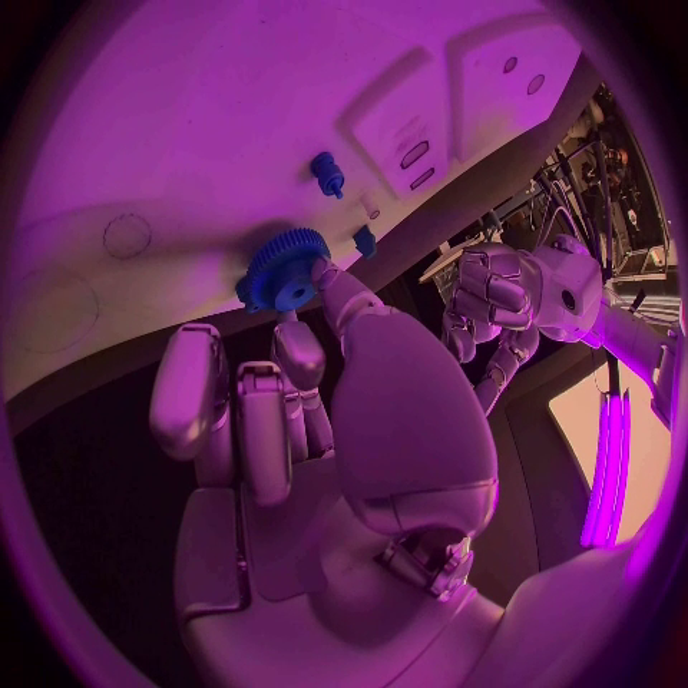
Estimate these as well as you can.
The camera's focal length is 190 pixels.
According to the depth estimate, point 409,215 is 216mm from the camera.
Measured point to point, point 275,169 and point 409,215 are 195mm apart.
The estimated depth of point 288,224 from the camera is 120mm.
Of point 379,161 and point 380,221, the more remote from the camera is point 380,221.
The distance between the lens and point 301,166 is 83mm.
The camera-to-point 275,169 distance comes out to 77mm.
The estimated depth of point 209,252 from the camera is 95mm.
